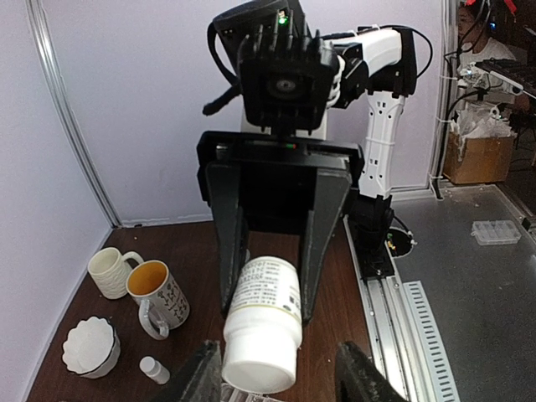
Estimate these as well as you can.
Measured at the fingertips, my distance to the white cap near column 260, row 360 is 0.3 inches.
